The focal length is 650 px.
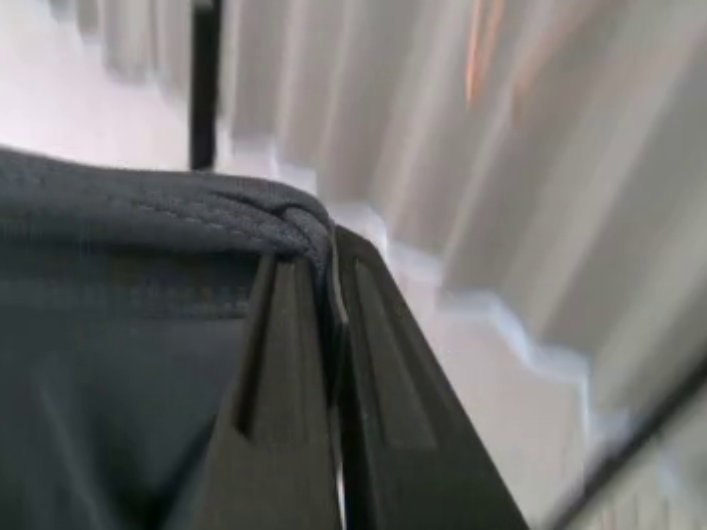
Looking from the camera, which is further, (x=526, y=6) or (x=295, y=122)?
(x=295, y=122)

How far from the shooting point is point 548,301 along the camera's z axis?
1412mm

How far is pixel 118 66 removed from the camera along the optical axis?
199.8cm

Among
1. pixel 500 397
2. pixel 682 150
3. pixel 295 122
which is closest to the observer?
pixel 682 150

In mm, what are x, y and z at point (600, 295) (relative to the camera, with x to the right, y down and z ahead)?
(477, 60, 1345)

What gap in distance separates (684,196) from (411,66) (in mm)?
593

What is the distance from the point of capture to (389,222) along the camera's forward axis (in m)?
1.642

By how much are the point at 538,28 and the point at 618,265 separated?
46.5 centimetres

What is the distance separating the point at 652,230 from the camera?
122.0 centimetres

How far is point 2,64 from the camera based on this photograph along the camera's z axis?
1.926 m

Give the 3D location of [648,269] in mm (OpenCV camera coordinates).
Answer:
(531, 8, 1261)

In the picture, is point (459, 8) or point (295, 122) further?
point (295, 122)

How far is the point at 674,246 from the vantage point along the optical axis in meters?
1.208

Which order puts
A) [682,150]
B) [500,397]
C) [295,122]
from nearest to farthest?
[682,150] → [500,397] → [295,122]

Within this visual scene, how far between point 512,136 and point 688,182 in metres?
0.308

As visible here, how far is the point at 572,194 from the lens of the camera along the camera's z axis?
1292 millimetres

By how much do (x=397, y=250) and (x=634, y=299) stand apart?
0.549 metres

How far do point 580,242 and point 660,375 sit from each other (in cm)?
28.6

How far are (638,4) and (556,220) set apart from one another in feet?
1.364

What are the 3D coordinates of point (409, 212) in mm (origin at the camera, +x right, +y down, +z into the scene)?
(123, -128, 1566)

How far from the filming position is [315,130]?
168.7 centimetres

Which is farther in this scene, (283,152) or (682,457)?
(283,152)

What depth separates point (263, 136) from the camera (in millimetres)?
1851
